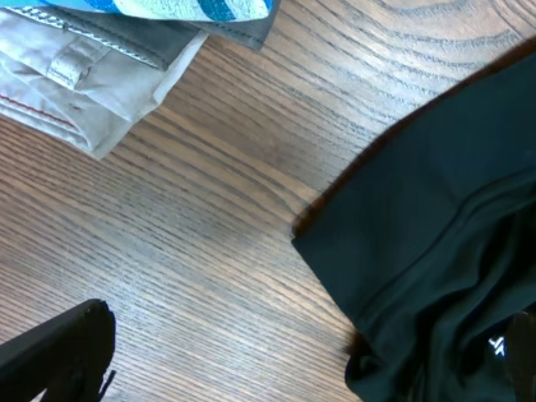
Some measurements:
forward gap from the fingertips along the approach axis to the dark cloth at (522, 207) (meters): 0.117
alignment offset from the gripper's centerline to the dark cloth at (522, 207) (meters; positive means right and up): [0.110, -0.037]
